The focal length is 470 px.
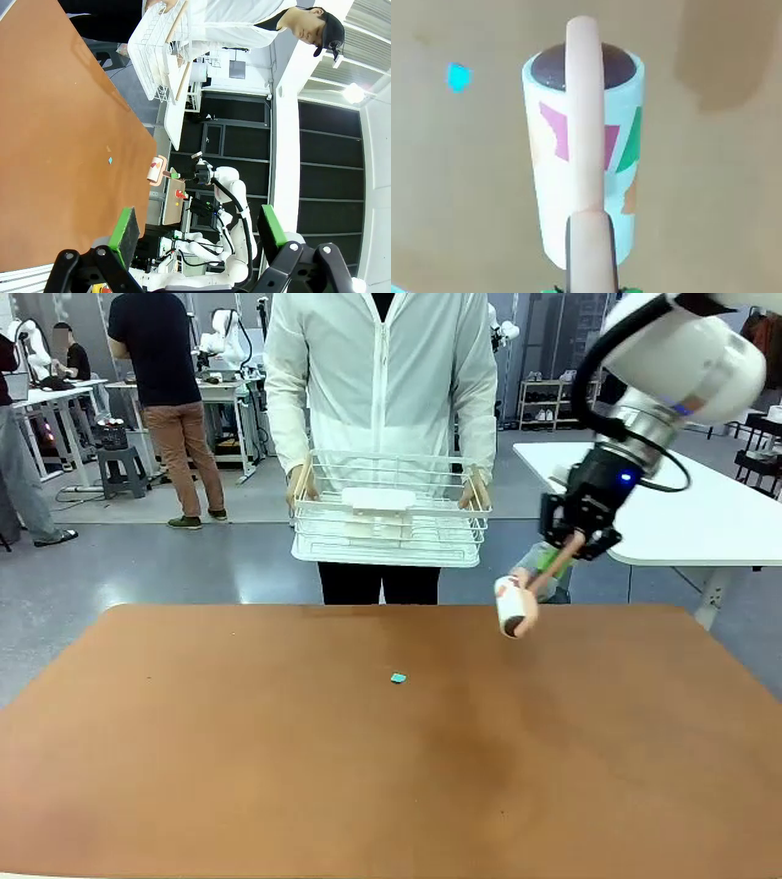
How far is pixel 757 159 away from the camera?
0.30 m

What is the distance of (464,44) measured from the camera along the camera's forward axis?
0.38 metres

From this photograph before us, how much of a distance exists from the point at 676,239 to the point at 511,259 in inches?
7.51

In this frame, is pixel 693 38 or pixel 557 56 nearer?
pixel 557 56

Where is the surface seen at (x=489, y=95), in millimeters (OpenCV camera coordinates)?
(-82, -45, 393)

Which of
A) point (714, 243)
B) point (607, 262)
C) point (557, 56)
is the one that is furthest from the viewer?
point (714, 243)

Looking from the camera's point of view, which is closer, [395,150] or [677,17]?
[677,17]

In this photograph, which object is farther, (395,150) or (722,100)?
(395,150)

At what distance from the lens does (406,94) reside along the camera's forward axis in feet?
1.46

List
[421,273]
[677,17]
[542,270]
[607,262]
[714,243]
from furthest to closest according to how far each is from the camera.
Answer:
1. [421,273]
2. [542,270]
3. [714,243]
4. [677,17]
5. [607,262]

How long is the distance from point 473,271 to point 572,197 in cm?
39.4

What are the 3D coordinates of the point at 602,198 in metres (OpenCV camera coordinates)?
(0.005, 0.018, 0.163)

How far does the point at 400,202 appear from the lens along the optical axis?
20.95 inches

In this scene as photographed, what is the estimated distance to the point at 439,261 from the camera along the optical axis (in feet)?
1.79

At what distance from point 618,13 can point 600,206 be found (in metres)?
0.18

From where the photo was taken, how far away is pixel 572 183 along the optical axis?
160 mm

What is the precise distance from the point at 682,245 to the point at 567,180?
8.72 inches

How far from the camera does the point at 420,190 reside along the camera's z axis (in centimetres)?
50.0

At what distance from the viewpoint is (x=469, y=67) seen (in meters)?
0.39

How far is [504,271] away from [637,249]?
0.17 m

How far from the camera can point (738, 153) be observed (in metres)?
0.30

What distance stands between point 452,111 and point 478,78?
52 mm

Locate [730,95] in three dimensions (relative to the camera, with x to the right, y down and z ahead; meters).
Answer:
(0.092, -0.035, 0.292)
